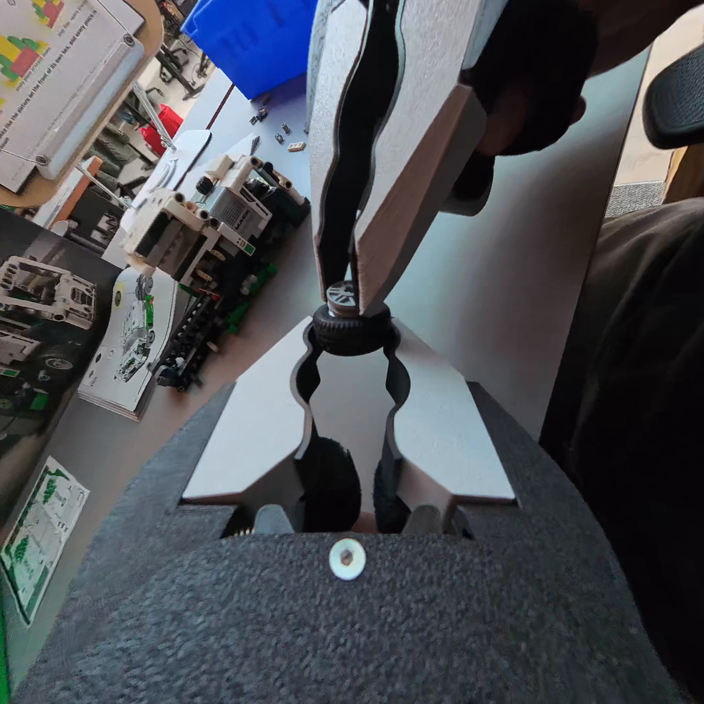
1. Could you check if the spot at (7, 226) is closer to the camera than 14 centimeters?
No.
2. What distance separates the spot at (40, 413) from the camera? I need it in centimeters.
38.1 centimeters.
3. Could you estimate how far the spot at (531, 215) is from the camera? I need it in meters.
0.164 meters.
